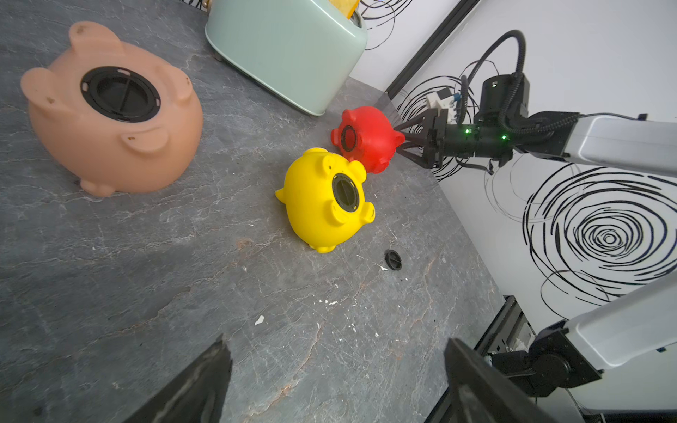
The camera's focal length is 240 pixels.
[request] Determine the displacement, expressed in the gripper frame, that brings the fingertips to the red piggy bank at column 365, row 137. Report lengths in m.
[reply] right 0.052, then up 0.011, then forward 0.375
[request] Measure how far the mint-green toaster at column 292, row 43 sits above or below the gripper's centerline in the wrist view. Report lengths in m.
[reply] up 0.142
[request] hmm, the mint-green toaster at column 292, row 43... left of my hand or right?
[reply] left
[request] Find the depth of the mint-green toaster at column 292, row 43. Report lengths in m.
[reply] 0.360
